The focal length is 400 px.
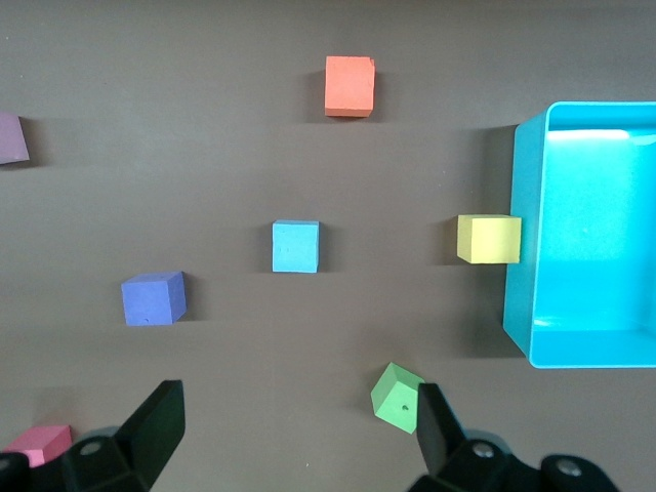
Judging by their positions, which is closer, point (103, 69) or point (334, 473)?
point (103, 69)

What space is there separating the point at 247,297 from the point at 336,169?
226 millimetres

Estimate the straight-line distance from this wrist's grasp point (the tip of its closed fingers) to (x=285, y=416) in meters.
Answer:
0.496

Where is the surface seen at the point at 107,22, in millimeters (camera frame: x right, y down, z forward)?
(-298, -301, 523)

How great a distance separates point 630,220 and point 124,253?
73.1 cm

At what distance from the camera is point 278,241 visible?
510mm

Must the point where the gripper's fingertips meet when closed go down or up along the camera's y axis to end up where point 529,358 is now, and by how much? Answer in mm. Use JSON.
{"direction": "down", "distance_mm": 78}

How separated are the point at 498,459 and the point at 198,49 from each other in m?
0.579

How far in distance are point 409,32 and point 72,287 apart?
0.599m

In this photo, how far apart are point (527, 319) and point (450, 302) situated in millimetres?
113

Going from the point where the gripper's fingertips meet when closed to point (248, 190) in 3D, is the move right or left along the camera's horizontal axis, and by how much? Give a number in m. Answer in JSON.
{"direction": "left", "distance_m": 0.104}

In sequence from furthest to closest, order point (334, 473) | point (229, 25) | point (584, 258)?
point (334, 473) > point (584, 258) > point (229, 25)

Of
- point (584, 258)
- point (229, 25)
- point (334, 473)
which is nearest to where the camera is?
point (229, 25)

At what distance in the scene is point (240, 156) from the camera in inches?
21.70

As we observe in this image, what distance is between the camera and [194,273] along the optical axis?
22.71 inches

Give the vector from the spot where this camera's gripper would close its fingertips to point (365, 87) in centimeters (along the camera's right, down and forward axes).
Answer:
(5.3, -25.4, 31.7)

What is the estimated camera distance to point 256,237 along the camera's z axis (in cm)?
56.9

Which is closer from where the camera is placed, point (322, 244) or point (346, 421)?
point (322, 244)

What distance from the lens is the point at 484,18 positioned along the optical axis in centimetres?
52.4

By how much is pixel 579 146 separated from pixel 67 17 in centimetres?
71.6

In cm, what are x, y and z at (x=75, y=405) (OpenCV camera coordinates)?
(-39.5, 24.5, 60.9)

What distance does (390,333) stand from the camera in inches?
23.32

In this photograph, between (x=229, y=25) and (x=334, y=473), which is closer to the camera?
(x=229, y=25)

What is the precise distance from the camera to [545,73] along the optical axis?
1.756 feet

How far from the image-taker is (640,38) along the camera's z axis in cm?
52.9

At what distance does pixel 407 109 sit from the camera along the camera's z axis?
0.542 metres

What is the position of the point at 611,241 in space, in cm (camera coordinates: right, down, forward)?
(40.6, -0.9, 56.8)
